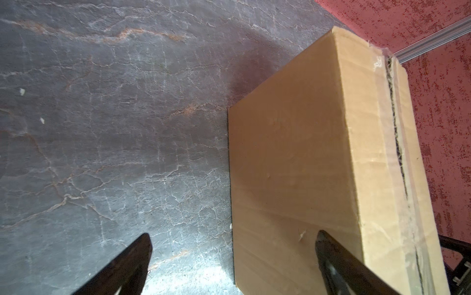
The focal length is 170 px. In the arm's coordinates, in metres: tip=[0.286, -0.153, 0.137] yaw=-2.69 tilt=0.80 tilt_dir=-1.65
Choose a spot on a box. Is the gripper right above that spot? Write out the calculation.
Box: at (326, 163)
Spot straight below the gripper: (183, 210)
Gap right in the image ~ 0.064 m
Gap up in the image ~ 0.042 m
Image right, in the arm's axes = (cos(yaw), sin(yaw)) = (cos(-2.69), sin(-2.69)) = (-0.900, -0.436)
Image up, in the arm's axes = (-sin(yaw), cos(yaw)) = (0.436, -0.900)
Move = gap right * image right + gap up * image up = 0.064 * (-0.900, -0.436) + 0.042 * (0.436, -0.900) = (-0.039, -0.066) m
Goal = tip + move = (0.286, -0.153) + (-0.039, -0.066) = (0.247, -0.219) m
Length of the move = sqrt((-0.039)**2 + (-0.066)**2) = 0.077 m
Lined up (within 0.02 m)? 0.077 >= 0.02, so no
